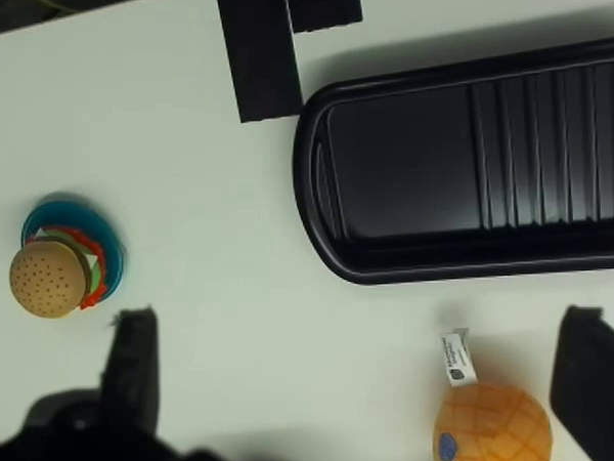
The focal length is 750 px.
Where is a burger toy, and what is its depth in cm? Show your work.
Position in the image: (66, 268)
Opposite edges: (50, 318), (87, 206)
Span in pixels = sqrt((87 - 50)^2 + (318 - 206)^2) = 118 px
True span: about 10.1 cm
Depth = focal length * true span / span in pixels = 750 * 10.1 / 118 = 64.2 cm
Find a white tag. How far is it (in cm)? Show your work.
Position in the image: (462, 374)
Opposite edges: (451, 332), (463, 384)
Span in pixels = sqrt((463 - 451)^2 + (384 - 332)^2) = 53 px
True span: about 3.9 cm
Depth = focal length * true span / span in pixels = 750 * 3.9 / 53 = 55.2 cm
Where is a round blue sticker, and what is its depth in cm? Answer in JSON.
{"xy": [447, 448], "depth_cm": 56.1}
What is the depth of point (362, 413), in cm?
64.6
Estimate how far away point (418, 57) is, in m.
0.522
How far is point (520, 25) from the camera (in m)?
0.494
